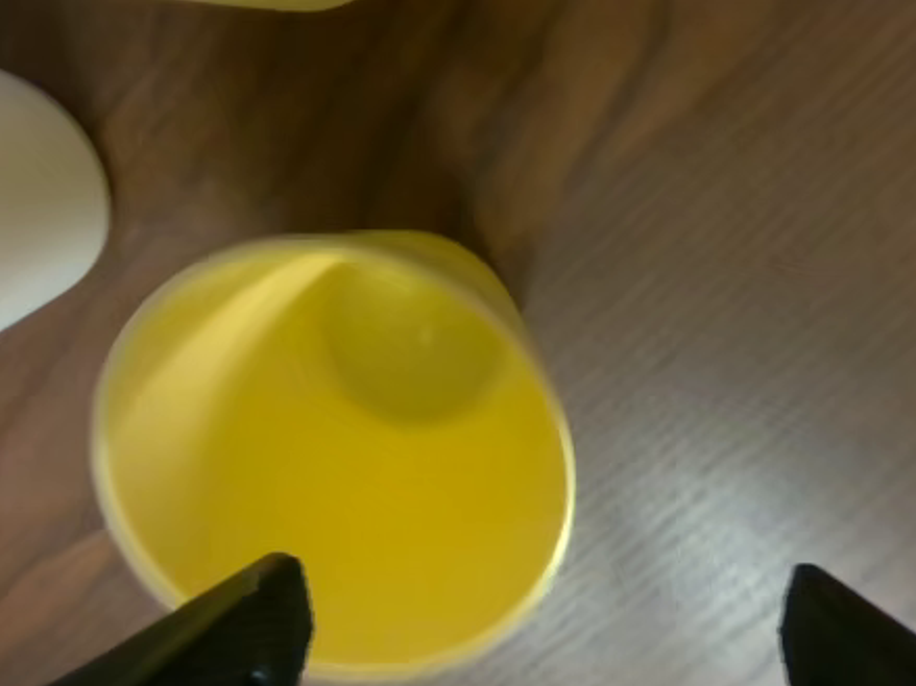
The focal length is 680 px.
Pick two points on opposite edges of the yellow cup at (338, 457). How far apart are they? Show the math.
Actual size ≈ 7.6 cm
Endpoints: (94, 473), (570, 442)
Size in the image = √((570 - 94)² + (473 - 442)²) = 477 px
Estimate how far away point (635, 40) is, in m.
0.163
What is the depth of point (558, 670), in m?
0.225
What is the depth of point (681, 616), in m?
0.218
